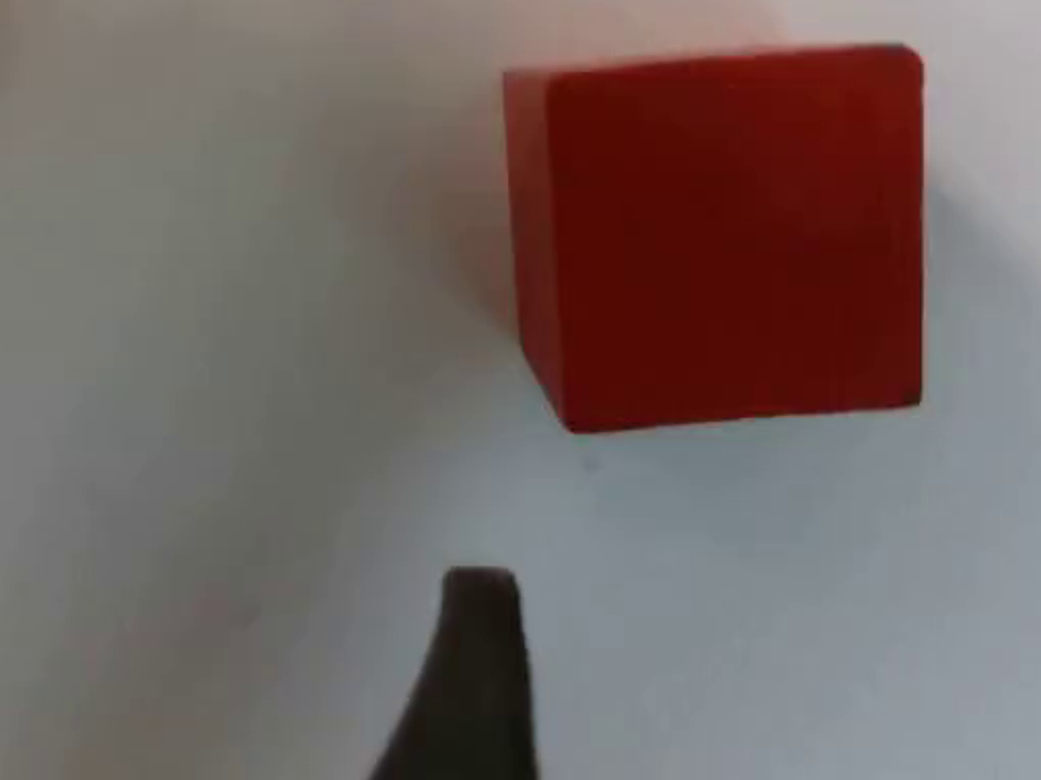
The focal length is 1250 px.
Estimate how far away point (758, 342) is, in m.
0.164
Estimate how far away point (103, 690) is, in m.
0.227
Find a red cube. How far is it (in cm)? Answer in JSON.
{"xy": [719, 208], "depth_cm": 16.0}
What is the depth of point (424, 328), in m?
0.215
